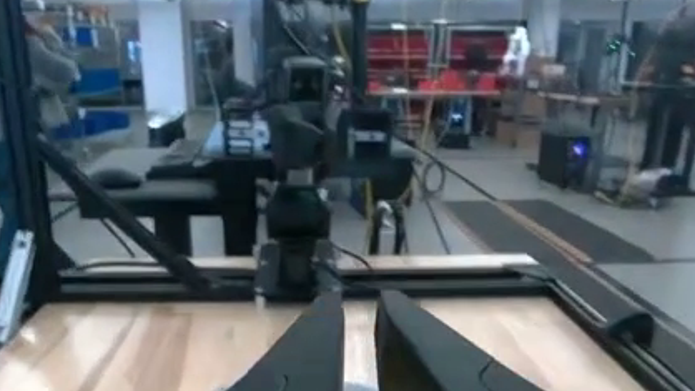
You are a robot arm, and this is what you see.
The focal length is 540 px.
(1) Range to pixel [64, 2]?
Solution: 4.475 metres
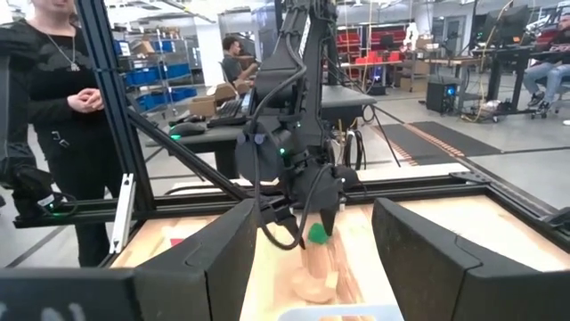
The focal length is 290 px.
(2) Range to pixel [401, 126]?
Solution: 4.194 metres
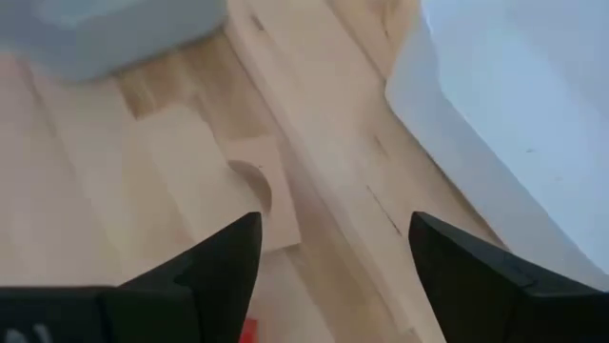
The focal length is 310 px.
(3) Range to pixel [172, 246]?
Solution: 0.179 metres
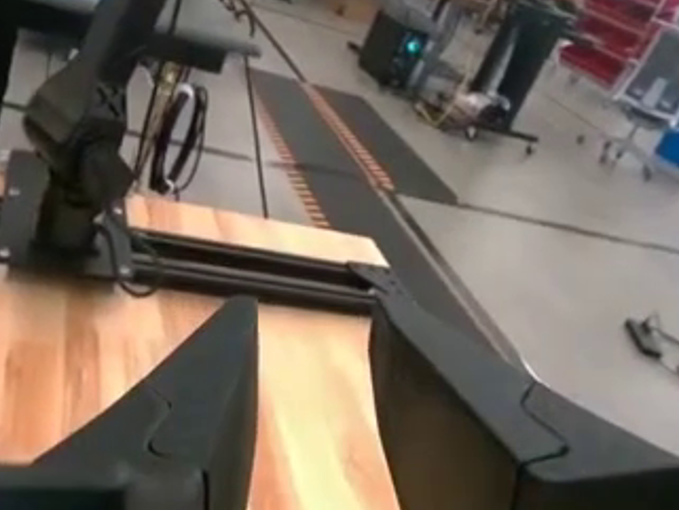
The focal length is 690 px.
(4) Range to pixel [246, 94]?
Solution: 3.944 metres
